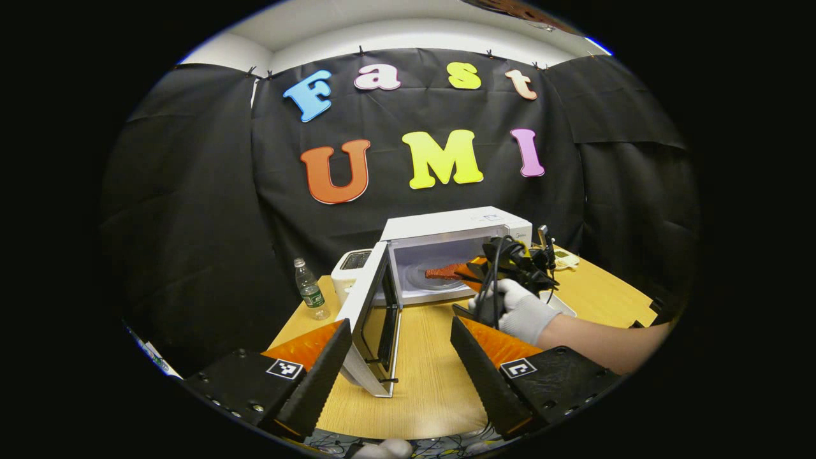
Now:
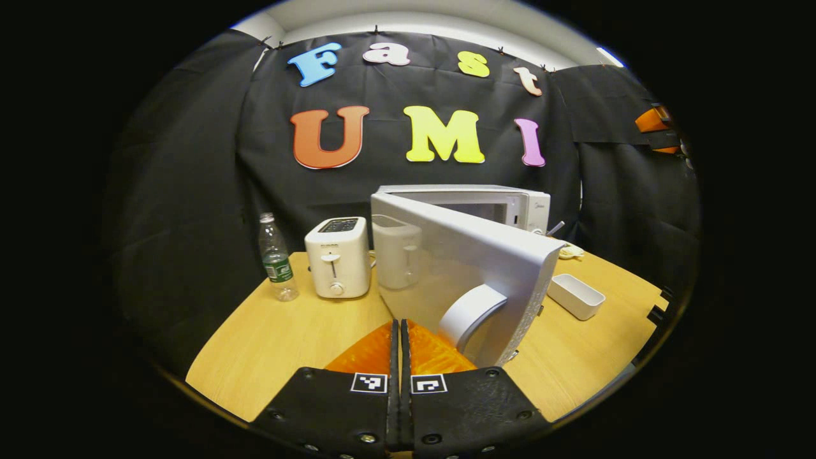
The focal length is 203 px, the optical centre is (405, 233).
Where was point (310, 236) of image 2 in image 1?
[333, 273]
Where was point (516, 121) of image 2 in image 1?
[512, 132]
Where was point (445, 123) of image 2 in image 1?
[442, 147]
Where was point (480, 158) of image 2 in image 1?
[479, 176]
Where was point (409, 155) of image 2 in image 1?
[412, 184]
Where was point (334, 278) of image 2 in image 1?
hidden
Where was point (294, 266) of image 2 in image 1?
[324, 291]
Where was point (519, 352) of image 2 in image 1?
hidden
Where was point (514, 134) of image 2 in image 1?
[511, 146]
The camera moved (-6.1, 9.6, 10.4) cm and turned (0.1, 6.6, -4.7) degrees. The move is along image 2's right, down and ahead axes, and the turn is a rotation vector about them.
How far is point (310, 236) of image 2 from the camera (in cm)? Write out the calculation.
In image 1: (333, 273)
Lens distortion: too large to triangulate
Estimated depth ≈ 37.6 cm
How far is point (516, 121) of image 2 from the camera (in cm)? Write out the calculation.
In image 1: (512, 132)
Lens distortion: too large to triangulate
Estimated depth ≈ 72.5 cm
